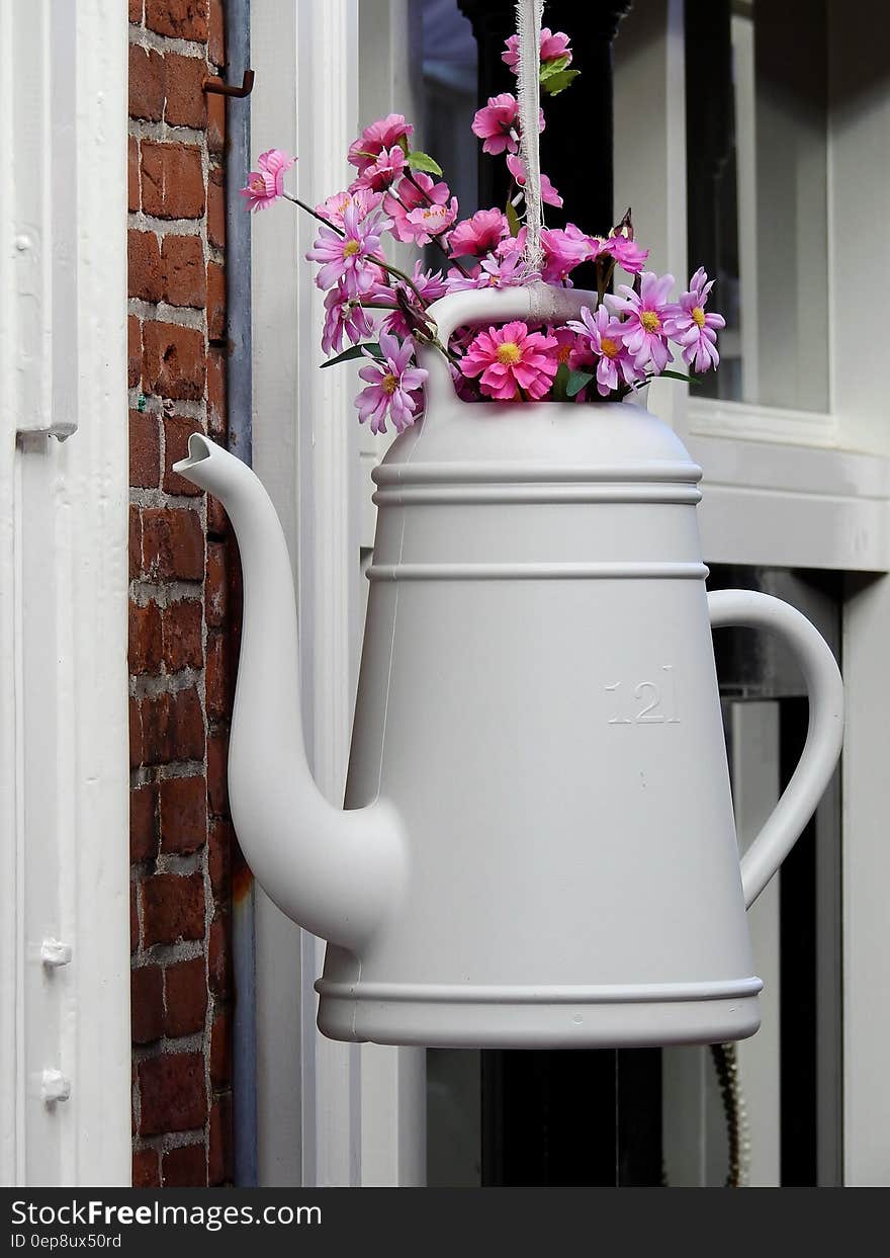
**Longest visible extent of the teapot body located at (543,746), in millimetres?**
344 mm

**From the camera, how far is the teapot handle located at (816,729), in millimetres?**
1446 mm

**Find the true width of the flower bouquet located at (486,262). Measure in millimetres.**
284 mm

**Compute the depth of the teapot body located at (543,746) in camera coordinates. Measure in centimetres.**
130.4 cm

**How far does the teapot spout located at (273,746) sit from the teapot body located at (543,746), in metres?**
0.155 m

